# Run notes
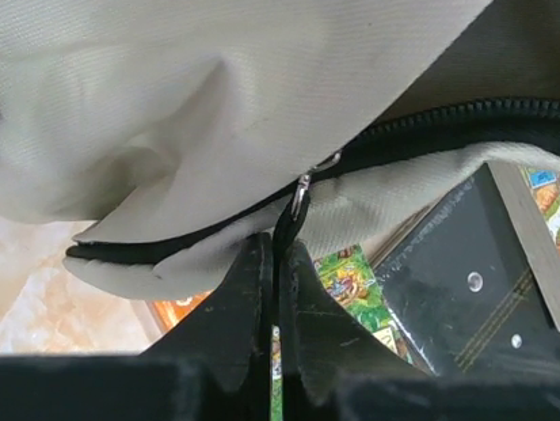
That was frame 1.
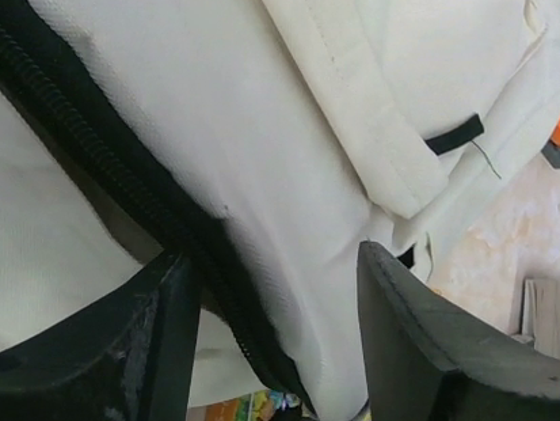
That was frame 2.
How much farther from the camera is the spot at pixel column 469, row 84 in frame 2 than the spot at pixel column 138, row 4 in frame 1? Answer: 21.1 cm.
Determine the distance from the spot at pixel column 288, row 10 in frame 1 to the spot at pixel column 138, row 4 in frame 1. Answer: Roughly 3.5 cm.
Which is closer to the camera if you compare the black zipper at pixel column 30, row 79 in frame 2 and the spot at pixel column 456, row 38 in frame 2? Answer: The black zipper at pixel column 30, row 79 in frame 2.
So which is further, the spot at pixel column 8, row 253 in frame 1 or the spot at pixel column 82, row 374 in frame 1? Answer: The spot at pixel column 8, row 253 in frame 1.
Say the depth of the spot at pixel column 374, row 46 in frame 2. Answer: Roughly 28.9 cm.
